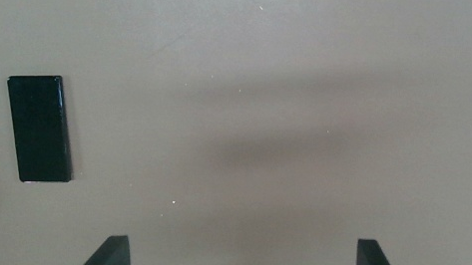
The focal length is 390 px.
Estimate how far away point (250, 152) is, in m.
0.575
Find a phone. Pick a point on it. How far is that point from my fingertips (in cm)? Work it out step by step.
Where the fingertips would meet: at (247, 247), depth ≈ 16.4 cm
Phone: at (36, 96), depth ≈ 54.0 cm
Forward = object depth - fingertip depth = 54.0 - 16.4 = 37.6 cm
Right of the fingertips ≈ -32.2 cm
Down from the fingertips ≈ -7.5 cm
Straight-line distance = √(forward² + right² + down²) = √(37.6² + (-32.2)² + (-7.5)²) = 50.1 cm
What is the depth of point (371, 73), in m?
0.557
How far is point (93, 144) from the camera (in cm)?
56.2
